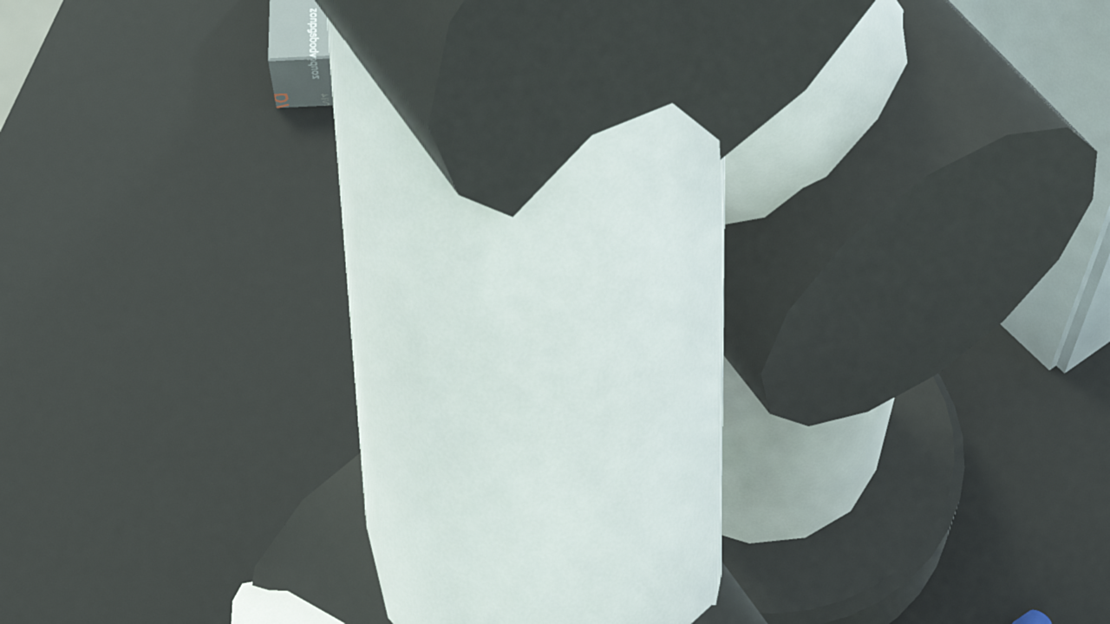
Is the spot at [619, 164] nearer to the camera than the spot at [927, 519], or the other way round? The spot at [619, 164].
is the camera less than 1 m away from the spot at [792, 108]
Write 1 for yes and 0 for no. 1
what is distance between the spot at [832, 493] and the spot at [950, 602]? 0.073 m.
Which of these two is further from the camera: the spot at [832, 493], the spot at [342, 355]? The spot at [342, 355].
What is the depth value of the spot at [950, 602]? 0.685 m.
